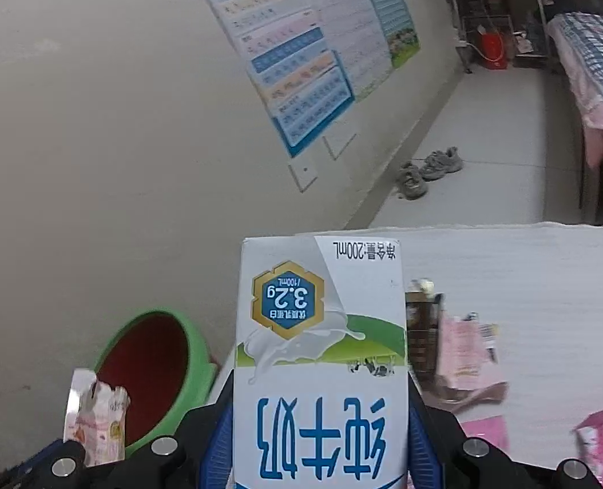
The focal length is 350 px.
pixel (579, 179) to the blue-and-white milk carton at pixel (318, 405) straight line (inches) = 50.6
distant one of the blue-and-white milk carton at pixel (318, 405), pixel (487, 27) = pixel (487, 27)
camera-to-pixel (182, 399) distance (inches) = 13.6
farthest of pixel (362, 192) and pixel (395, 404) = pixel (362, 192)
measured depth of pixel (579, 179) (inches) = 36.0
